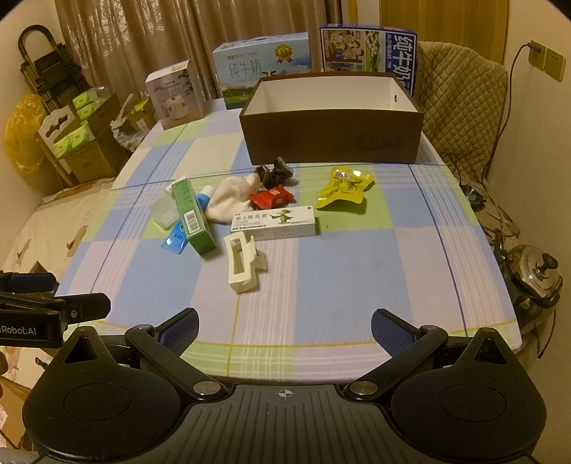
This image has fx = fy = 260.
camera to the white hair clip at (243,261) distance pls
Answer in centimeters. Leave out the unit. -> 36.3
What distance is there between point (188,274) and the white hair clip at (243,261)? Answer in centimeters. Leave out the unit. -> 9.0
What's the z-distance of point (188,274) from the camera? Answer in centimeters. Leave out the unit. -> 37.8
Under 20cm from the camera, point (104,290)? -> no
